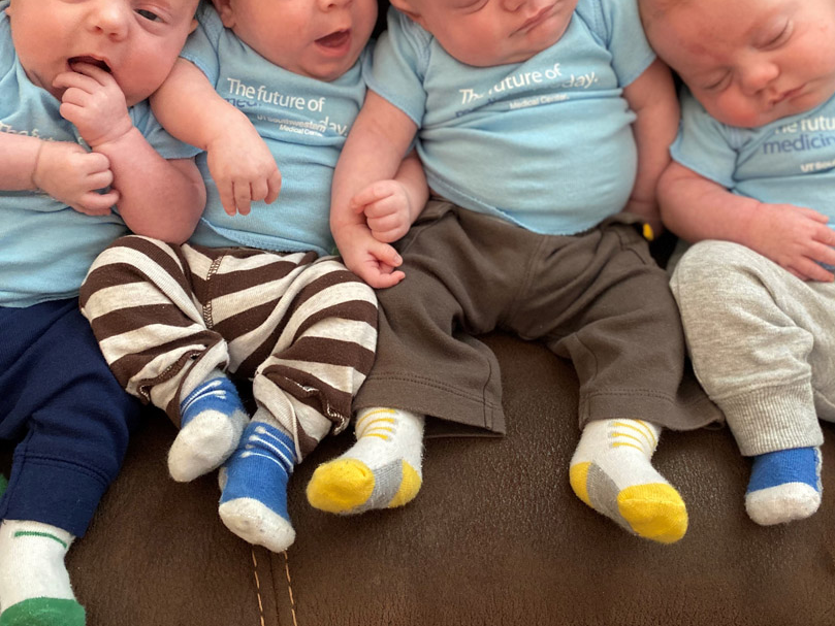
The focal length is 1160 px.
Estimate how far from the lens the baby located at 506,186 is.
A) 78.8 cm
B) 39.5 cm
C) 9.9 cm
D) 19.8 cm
A

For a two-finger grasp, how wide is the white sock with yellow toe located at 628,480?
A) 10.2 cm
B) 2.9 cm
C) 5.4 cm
C

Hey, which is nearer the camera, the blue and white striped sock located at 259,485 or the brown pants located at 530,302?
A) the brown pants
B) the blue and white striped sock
B

